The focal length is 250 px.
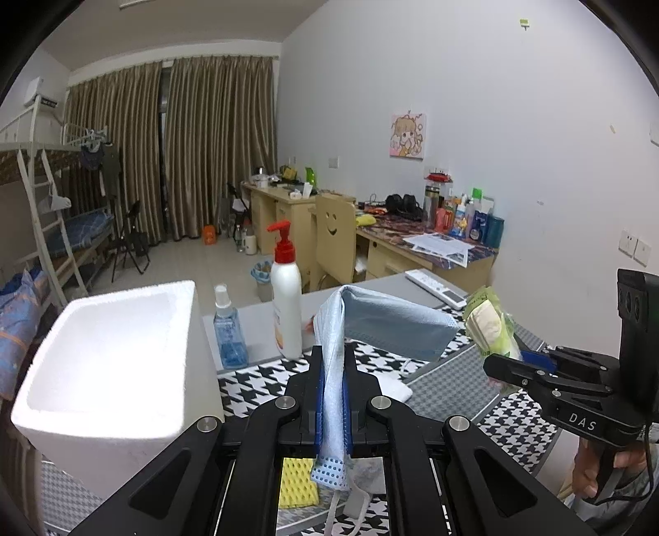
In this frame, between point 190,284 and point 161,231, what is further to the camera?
point 161,231

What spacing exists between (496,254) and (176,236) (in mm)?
3721

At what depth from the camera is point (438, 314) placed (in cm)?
14.3

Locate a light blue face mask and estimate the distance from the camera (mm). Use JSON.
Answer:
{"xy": [386, 323], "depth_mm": 137}

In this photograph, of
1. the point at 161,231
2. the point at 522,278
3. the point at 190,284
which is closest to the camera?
the point at 190,284

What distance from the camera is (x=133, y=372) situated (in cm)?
22.9

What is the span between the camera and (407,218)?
1337mm

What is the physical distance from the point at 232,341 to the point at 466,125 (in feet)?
4.725

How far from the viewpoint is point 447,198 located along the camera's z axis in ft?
3.956

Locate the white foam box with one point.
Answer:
(111, 358)

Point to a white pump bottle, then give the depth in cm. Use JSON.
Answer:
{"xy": [285, 305], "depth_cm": 32.8}

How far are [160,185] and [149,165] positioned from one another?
14.93 inches

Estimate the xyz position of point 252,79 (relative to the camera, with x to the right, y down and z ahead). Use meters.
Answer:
(-1.154, -3.012, 2.643)

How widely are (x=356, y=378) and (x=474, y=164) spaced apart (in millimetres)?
1383

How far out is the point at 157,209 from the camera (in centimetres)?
282.3

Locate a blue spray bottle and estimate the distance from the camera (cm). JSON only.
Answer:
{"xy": [227, 333], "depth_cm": 31.6}

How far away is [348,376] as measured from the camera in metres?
0.094

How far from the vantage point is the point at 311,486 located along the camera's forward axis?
0.626 ft

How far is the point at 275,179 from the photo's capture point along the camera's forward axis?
8.818ft

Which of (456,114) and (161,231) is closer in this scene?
(456,114)

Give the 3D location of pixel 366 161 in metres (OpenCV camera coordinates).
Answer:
(0.266, -0.970, 1.778)
